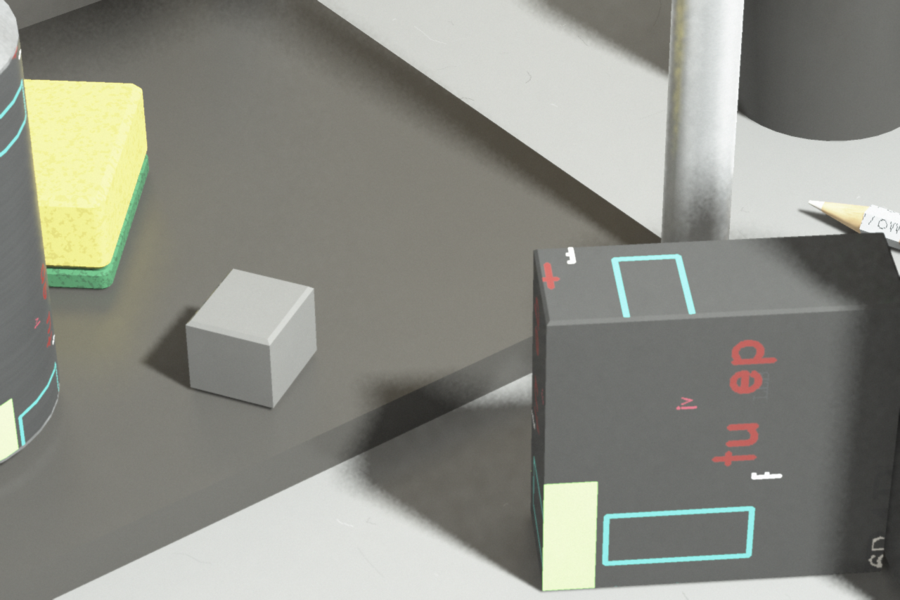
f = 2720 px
quick q: the block @ (252, 338) under 28 centimetres from the cam? (yes/no) no
Could you tell me how far apart the point at (569, 329) and the block @ (252, 338) really are? Reply in plain English. It comes to 10.4 centimetres.
depth from camera for the point at (751, 188)
Reply in plain English. Maybe 78.0 centimetres.
Now find how far the point at (896, 254) is from the box @ (713, 409). Reply in plain English. That's roughly 15.8 centimetres.
what depth is the box @ (713, 409) at
Reply in plain English. Maybe 61.3 centimetres.
Please determine how far apart the point at (652, 383) and the point at (740, 117) are. Reply in plain English. About 22.0 centimetres, straight-line.
What is the distance between the point at (751, 188) and the point at (545, 100), measured point to point? Reply in plain English. About 7.6 centimetres, straight-line.
does the point at (896, 254) sit closer to the lens than the point at (13, 374) does
(yes/no) no
